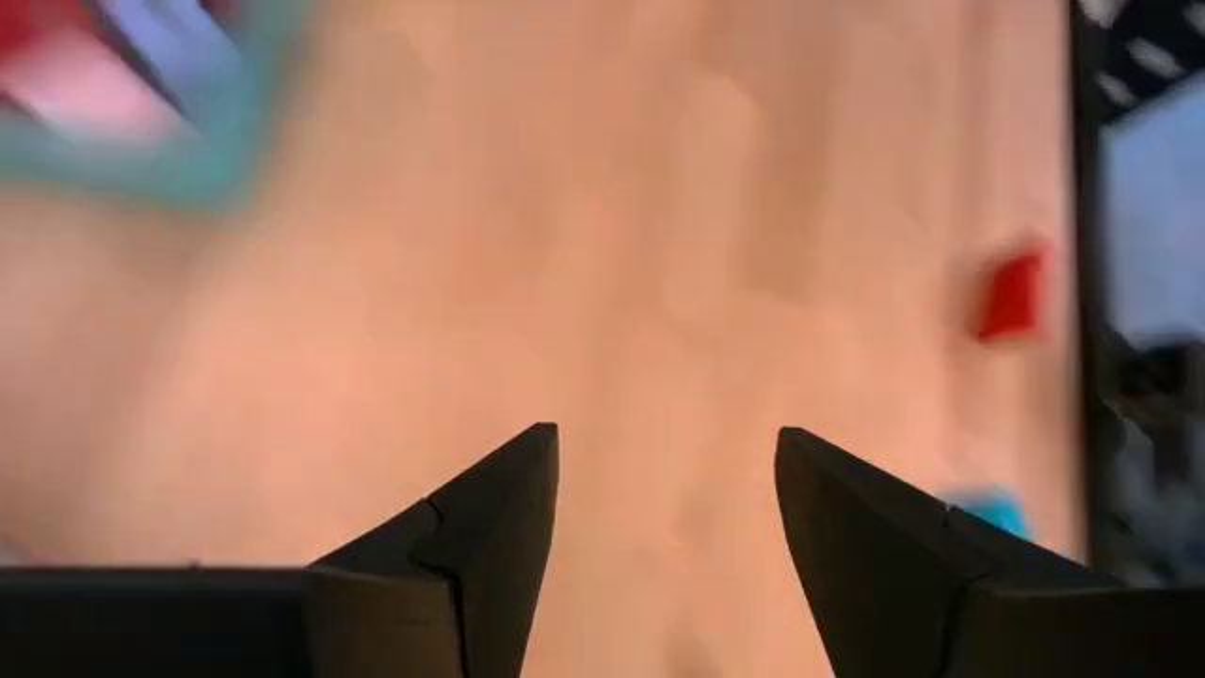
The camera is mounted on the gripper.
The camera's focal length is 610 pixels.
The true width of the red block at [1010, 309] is three centimetres.
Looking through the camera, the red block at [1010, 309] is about thirty-five centimetres away.
